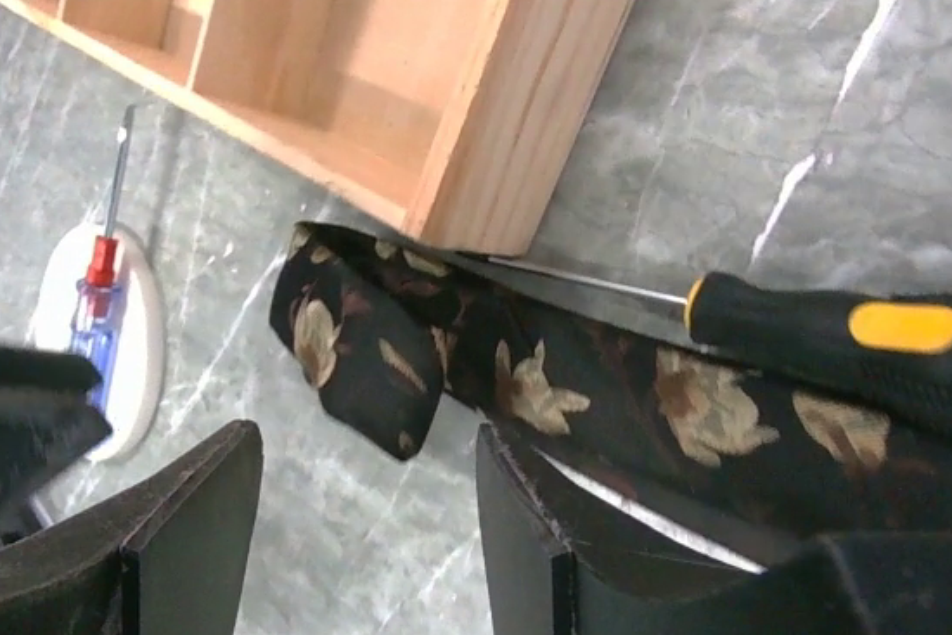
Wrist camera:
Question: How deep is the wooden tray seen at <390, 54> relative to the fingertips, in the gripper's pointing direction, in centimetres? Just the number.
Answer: 15.0

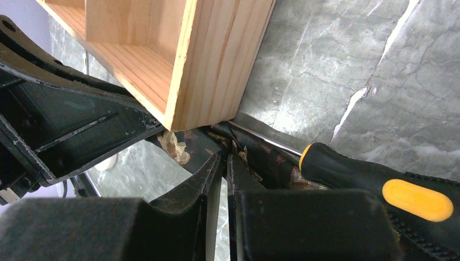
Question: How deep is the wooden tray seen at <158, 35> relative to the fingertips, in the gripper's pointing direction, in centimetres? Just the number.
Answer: 9.5

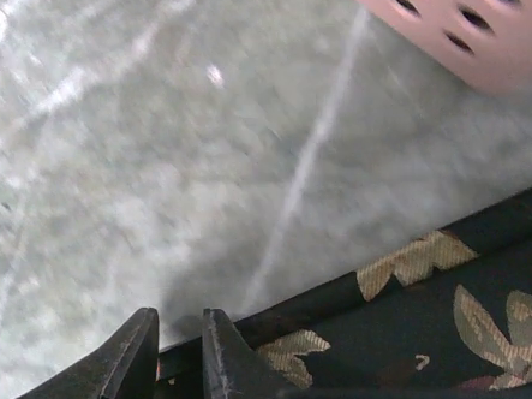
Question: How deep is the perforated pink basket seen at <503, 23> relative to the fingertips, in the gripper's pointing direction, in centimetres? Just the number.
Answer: 1.0

